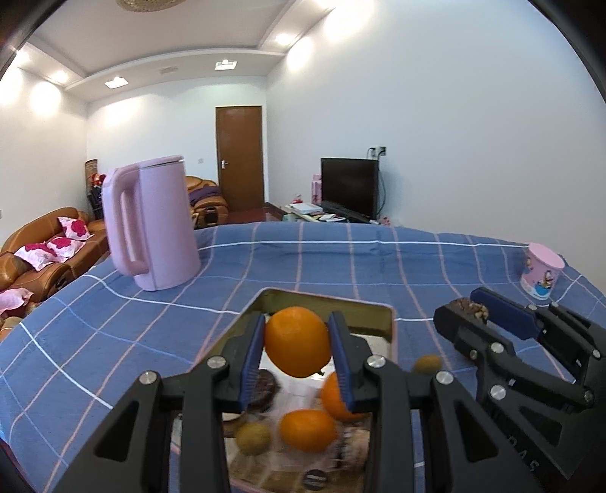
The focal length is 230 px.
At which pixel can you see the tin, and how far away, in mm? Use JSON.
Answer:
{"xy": [384, 315], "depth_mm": 225}

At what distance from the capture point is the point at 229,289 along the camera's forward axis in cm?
34.2

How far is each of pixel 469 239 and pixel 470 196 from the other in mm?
878

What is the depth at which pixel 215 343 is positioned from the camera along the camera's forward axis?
18.0 cm

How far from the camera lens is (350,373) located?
73 mm

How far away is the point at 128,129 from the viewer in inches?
110.57

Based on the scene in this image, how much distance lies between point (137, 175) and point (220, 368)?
0.323 m

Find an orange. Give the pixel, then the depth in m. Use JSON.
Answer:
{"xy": [297, 341], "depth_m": 0.108}

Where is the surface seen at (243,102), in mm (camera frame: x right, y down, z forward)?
(-988, -2909, 3522)

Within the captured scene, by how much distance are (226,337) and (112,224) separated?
222mm

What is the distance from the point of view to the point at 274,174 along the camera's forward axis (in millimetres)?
3858

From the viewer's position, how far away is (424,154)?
1.197 m

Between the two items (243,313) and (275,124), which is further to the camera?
(275,124)

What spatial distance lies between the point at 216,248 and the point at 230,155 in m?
3.994

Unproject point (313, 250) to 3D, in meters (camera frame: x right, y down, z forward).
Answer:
(0.028, -0.015, 0.406)

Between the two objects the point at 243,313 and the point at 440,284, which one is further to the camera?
the point at 440,284

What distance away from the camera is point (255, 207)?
14.364 feet

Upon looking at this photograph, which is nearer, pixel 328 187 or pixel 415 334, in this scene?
pixel 415 334

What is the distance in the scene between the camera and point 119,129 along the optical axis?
272.0cm
